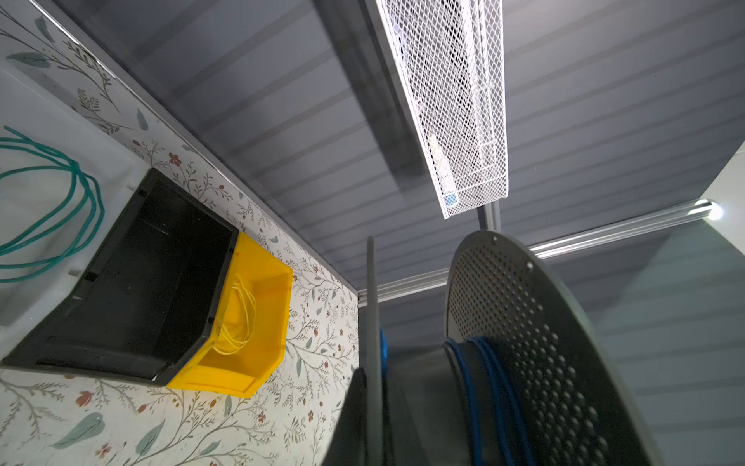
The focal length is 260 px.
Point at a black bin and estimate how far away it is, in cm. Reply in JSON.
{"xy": [130, 326], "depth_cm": 28.7}
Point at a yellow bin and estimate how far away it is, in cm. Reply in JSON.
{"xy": [234, 374], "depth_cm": 34.1}
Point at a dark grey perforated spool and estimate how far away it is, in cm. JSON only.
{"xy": [510, 303], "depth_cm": 11.2}
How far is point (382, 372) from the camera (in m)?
0.09
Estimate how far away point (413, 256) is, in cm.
77.6
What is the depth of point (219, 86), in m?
0.41
